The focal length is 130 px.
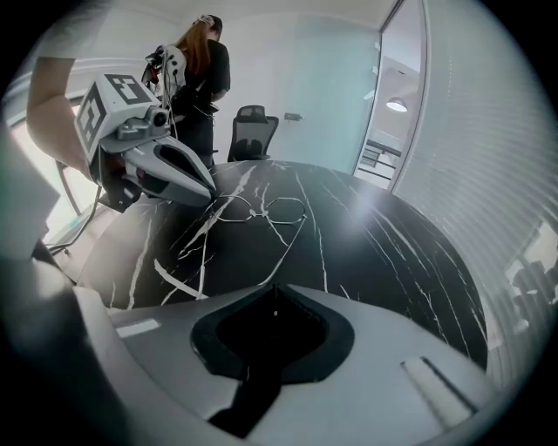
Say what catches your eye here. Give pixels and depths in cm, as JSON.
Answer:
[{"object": "round black tabletop", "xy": [393, 253], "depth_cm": 16.5}, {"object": "office chair", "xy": [254, 131], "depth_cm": 121.5}]

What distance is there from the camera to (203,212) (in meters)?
0.20

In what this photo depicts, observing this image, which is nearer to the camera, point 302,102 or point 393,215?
point 393,215

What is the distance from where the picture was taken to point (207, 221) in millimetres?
183

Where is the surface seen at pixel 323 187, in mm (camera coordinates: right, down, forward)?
(118, -87, 336)

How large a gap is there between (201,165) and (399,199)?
581 mm

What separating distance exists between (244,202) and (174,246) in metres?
0.14

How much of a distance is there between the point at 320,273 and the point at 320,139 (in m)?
1.59

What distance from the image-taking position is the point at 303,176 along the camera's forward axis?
0.40m

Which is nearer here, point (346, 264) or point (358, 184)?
point (346, 264)

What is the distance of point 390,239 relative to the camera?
19.4 cm

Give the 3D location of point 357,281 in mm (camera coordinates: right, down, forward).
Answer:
(90, 70, 128)

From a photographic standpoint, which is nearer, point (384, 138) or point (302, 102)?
point (302, 102)

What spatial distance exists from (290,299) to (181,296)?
9.9 cm

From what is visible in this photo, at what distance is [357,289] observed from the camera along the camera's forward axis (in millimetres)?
120

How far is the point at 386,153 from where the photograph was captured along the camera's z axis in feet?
4.48

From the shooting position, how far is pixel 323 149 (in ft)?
4.52

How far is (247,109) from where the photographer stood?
1.09m
